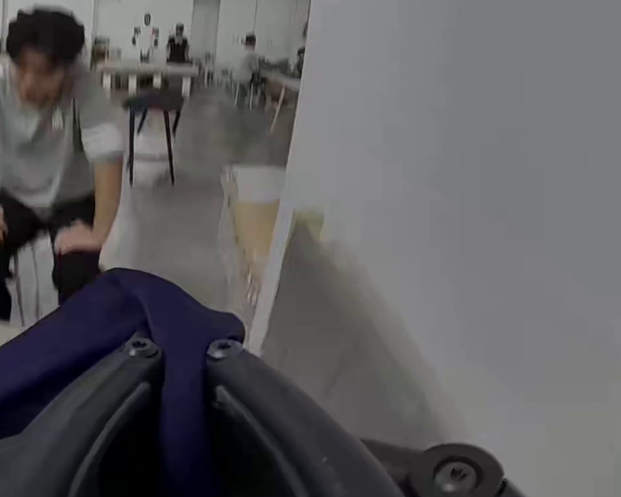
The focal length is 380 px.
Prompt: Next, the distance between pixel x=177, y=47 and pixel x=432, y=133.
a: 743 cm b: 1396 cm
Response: a

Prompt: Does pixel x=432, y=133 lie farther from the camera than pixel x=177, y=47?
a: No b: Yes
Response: a

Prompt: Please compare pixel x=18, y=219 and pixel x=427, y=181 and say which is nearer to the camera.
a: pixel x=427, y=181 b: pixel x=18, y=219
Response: a

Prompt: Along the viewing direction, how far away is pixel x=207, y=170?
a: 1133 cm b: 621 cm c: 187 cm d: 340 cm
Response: d

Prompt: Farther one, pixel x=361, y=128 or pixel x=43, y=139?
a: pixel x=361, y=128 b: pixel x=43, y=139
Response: b

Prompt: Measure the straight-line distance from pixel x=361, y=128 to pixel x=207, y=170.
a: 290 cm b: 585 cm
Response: a

